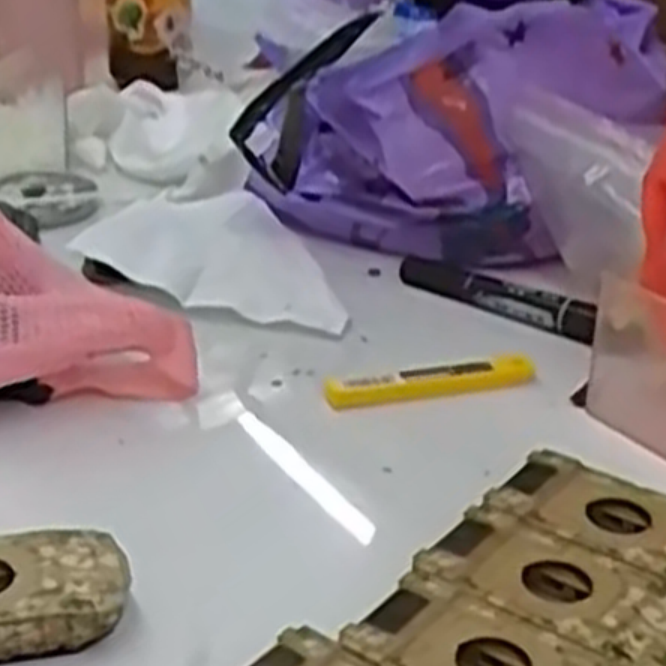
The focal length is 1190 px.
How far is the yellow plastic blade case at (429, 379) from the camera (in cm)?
57.8
